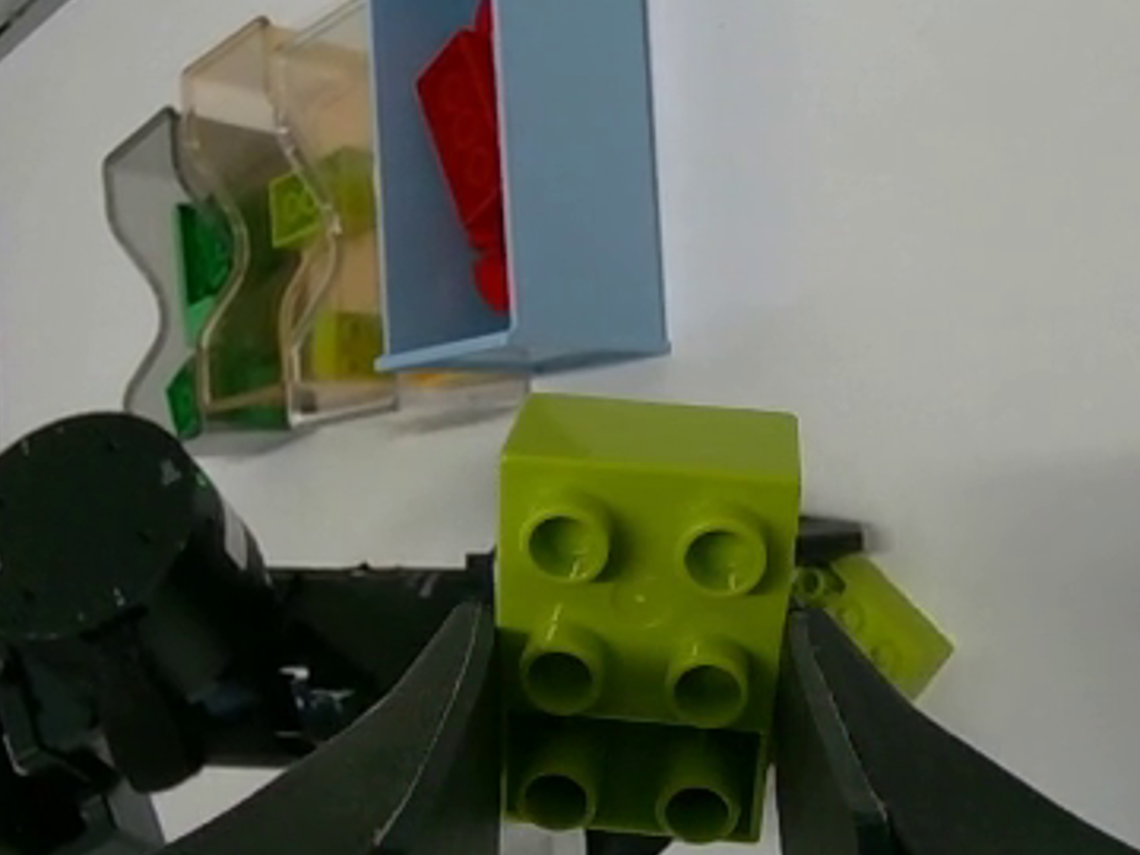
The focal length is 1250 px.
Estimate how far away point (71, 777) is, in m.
0.31
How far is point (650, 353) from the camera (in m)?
0.45
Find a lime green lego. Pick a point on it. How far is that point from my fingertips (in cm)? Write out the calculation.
Where the fingertips would meet: pixel (645, 627), depth ≈ 14.9 cm
Lime green lego: pixel (650, 517), depth ≈ 12.9 cm
Ahead = object depth − fingertip depth = 12.9 − 14.9 = -2.0 cm
Right of the fingertips ≈ 0.1 cm
Down from the fingertips ≈ -1.4 cm
Distance = √(ahead² + right² + down²) = √((-2.0)² + 0.1² + (-1.4)²) = 2.4 cm
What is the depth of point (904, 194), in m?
0.38
